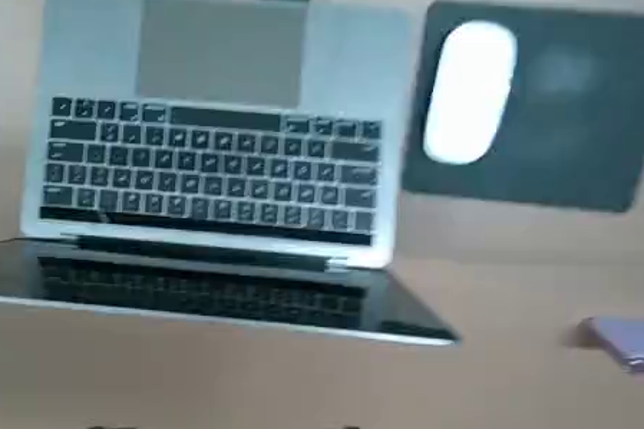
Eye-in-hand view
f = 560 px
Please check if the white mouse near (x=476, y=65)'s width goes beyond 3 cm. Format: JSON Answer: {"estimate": true}
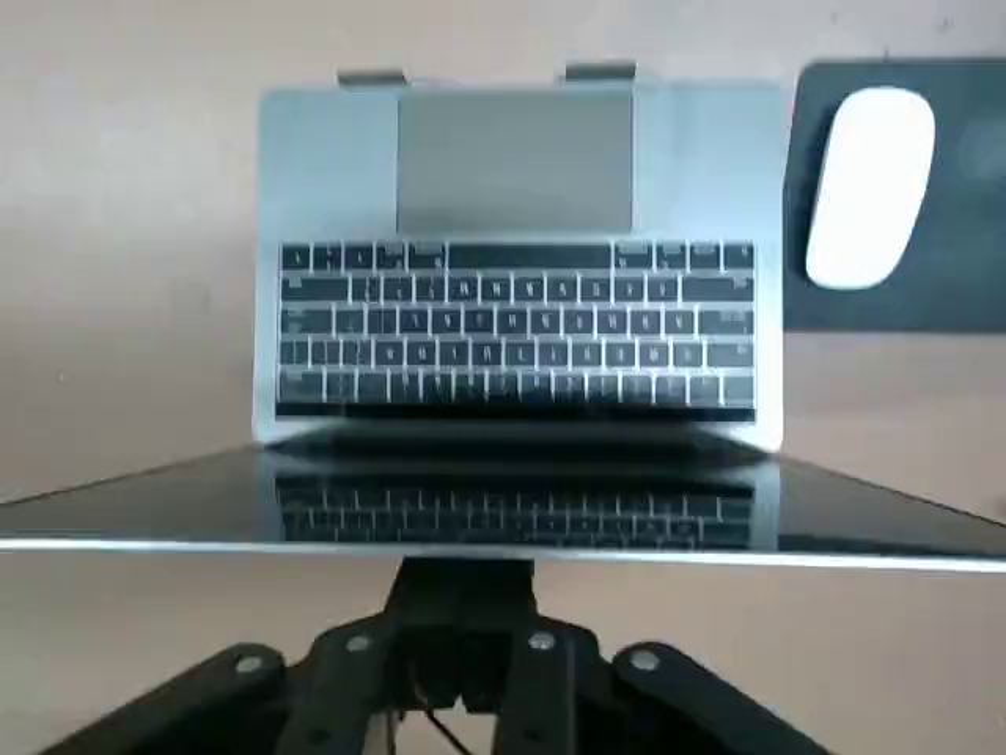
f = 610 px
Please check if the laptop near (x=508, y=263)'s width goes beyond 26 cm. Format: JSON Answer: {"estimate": false}
